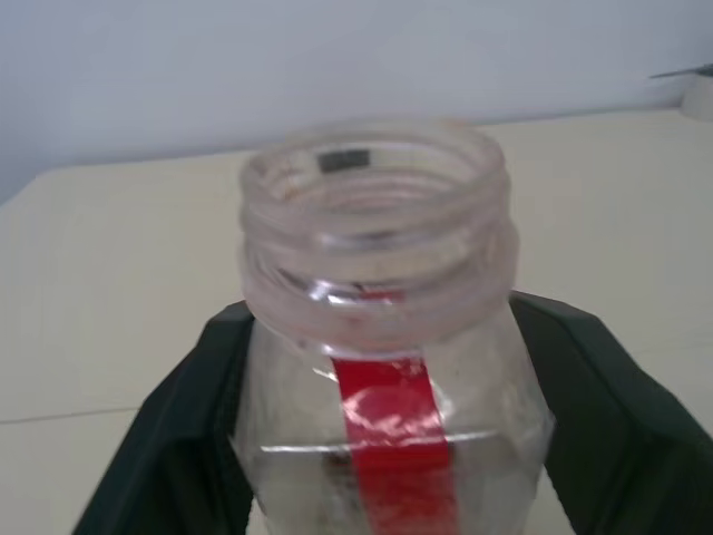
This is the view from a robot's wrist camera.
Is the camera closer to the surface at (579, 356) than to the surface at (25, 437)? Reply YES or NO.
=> YES.
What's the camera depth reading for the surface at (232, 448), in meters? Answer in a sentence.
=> It's 0.066 meters away.
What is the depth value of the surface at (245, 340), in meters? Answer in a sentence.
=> I'd estimate 0.074 meters.
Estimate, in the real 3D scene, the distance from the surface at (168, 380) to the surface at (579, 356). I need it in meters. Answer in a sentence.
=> The distance is about 0.063 meters.
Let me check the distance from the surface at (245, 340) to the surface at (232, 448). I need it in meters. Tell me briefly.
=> Around 0.017 meters.
